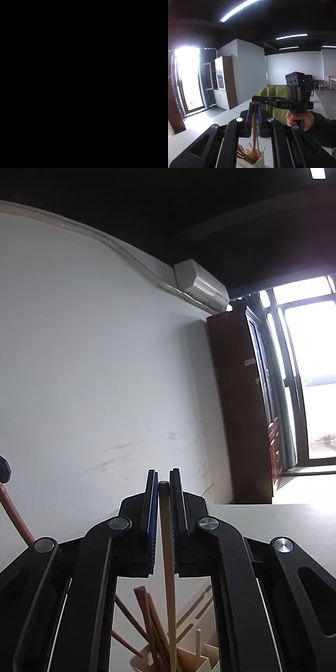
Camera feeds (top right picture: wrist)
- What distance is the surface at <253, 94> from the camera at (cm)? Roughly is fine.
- 303 centimeters
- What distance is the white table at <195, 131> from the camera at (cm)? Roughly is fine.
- 51 centimeters
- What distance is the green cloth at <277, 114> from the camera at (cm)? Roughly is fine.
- 55 centimeters
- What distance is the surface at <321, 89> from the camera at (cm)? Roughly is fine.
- 327 centimeters
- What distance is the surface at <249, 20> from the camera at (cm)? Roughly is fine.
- 184 centimeters
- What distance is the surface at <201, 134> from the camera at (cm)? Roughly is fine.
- 49 centimeters
